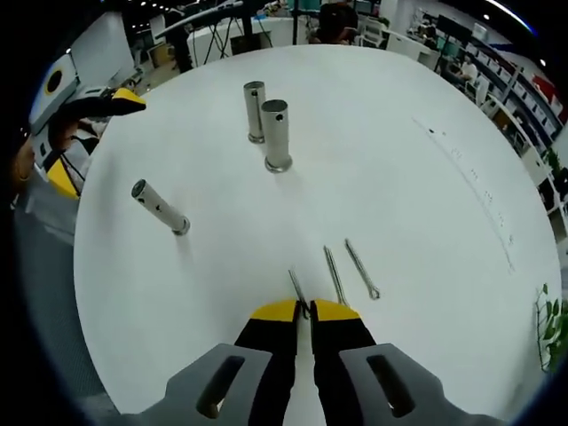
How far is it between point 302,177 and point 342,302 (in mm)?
110

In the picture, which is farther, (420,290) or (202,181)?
(202,181)

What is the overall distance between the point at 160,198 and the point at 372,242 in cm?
16.6

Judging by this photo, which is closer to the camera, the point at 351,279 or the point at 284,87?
the point at 351,279

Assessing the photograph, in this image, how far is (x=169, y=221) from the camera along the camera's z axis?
121mm

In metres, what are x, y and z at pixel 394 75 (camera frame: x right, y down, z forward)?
(0.244, -0.350, 0.319)

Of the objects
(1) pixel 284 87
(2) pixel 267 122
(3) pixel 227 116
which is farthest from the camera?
(1) pixel 284 87

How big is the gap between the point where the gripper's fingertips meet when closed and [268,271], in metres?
0.03

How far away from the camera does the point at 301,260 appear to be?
0.14 metres

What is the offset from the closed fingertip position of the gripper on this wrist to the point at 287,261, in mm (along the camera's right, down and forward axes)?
(-11, -29, 10)

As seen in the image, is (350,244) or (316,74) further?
(316,74)

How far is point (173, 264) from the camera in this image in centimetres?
12.9

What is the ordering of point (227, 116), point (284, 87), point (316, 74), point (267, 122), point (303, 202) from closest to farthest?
1. point (267, 122)
2. point (303, 202)
3. point (227, 116)
4. point (284, 87)
5. point (316, 74)

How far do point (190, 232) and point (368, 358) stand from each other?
0.505ft

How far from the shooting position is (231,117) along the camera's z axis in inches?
8.18

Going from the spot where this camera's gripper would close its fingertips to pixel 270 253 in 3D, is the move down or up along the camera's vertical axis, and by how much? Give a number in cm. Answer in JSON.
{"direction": "up", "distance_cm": 3.4}

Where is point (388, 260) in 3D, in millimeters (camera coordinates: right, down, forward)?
(75, 36, 137)

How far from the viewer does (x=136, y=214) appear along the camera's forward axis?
0.482 feet

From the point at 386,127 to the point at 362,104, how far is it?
0.06 meters

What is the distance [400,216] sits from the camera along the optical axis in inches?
6.07

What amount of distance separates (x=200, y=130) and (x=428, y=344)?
34.1 cm

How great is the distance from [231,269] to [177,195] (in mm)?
94

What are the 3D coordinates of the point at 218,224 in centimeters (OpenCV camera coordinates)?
(-6.4, 0.7, 14.6)

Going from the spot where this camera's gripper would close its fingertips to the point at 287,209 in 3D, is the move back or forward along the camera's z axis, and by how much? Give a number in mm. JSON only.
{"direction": "forward", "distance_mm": 28}

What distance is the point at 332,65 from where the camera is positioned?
0.31 m

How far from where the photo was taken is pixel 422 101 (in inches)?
10.58

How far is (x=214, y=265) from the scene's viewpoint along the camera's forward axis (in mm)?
132
